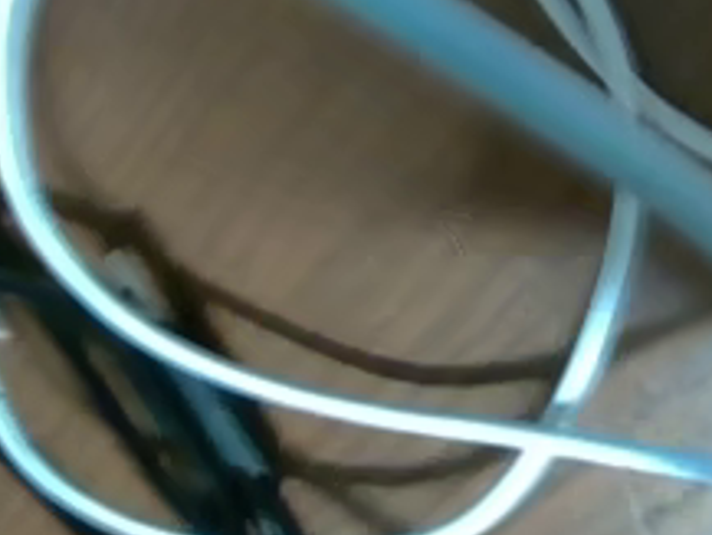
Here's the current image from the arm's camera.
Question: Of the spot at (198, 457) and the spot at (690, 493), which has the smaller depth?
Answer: I'd say the spot at (690, 493).

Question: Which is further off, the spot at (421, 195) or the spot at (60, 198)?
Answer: The spot at (60, 198) sits farther back.

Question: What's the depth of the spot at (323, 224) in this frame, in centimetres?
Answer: About 14.9 cm.

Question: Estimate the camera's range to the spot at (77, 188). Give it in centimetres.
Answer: Depth: 16.9 cm.

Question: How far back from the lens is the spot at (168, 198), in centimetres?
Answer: Its depth is about 16.1 cm.

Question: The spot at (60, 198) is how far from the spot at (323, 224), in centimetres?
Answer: Estimated: 4.7 cm.

